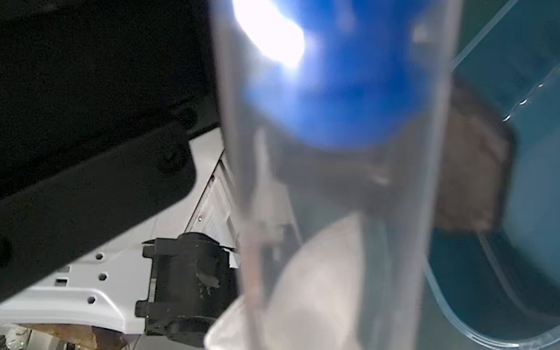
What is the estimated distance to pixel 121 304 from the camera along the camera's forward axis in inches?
14.81

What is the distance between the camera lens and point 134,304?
37.6cm

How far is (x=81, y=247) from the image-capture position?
8.6 centimetres

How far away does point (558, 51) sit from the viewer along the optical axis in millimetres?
271

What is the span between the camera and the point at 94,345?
2.409ft
